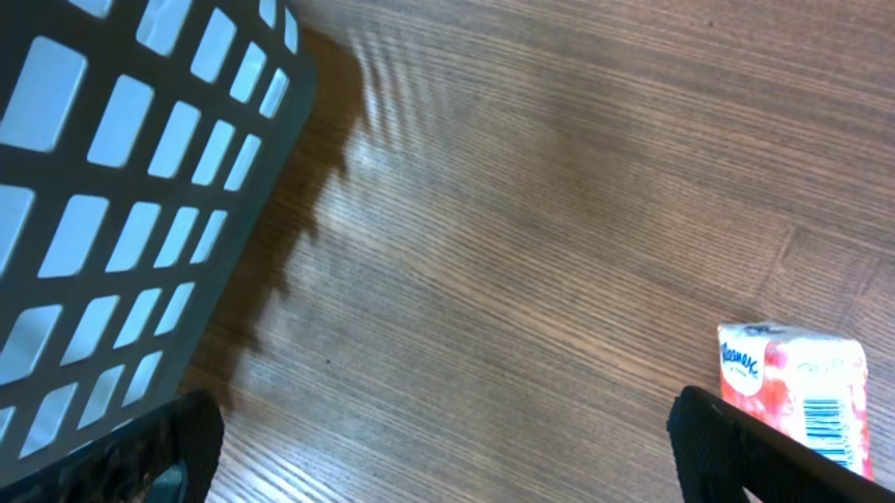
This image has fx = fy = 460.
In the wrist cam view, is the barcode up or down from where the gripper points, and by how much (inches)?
down 2.2
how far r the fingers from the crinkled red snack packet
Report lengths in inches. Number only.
5.6
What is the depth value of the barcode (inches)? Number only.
6.3
